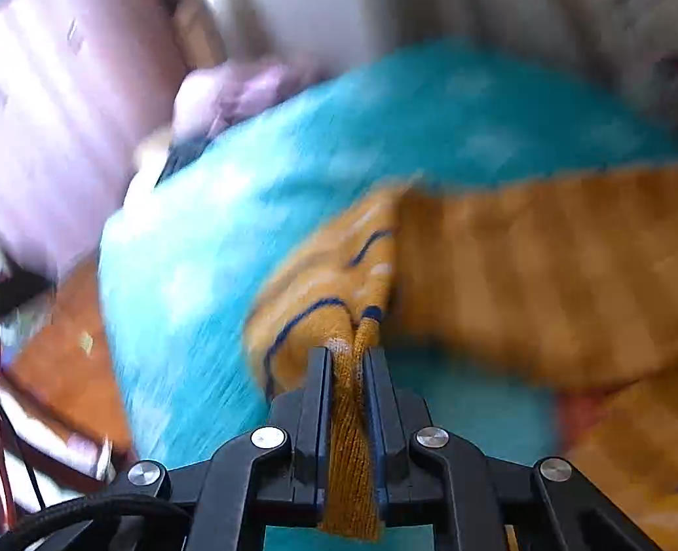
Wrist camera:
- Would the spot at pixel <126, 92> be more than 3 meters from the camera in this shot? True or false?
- False
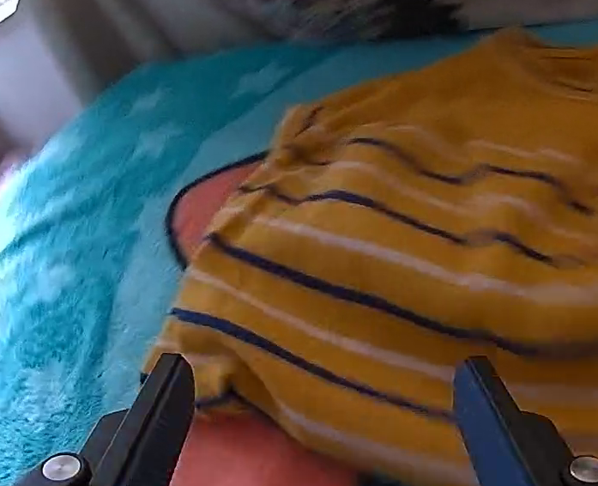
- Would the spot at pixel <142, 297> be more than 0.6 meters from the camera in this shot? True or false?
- False
